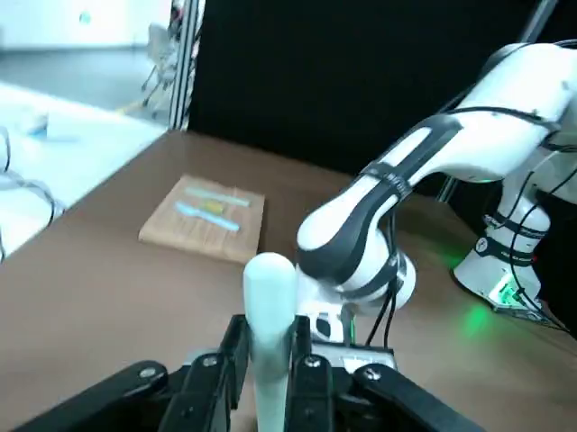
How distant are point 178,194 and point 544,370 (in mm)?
873

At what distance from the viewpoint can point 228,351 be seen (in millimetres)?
118

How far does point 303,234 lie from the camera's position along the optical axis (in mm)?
425

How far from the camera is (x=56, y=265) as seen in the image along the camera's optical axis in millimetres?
575

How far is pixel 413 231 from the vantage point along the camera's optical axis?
1111mm

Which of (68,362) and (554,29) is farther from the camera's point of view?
(554,29)

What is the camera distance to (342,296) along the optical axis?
44.2cm

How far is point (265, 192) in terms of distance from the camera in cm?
106.0

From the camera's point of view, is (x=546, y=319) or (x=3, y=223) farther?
(x=546, y=319)

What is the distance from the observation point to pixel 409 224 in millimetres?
1155

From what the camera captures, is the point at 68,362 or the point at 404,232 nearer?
the point at 68,362

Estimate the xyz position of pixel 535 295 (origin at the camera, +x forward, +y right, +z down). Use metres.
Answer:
(0.840, 0.596, 0.181)

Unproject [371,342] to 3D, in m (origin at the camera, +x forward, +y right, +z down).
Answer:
(0.621, 0.146, 0.217)

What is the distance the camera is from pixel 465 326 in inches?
29.20

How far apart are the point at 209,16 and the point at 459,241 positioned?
1.12 m

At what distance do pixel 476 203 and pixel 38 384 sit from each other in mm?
1346

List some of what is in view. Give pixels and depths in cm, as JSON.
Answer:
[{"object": "green IKEA spoon", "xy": [269, 337], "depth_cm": 14.6}]

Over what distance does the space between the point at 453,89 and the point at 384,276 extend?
1084 mm
